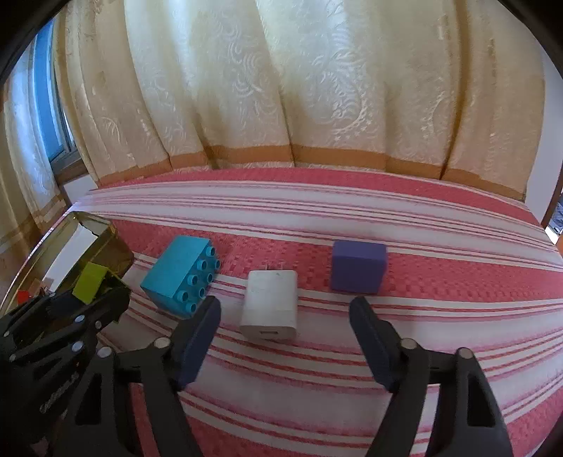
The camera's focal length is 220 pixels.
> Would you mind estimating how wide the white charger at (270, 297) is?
3.6 centimeters
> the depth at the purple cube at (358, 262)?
14.0 centimeters
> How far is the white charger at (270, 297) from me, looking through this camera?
14.3 centimeters
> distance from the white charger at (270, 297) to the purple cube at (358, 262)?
6.4 centimeters
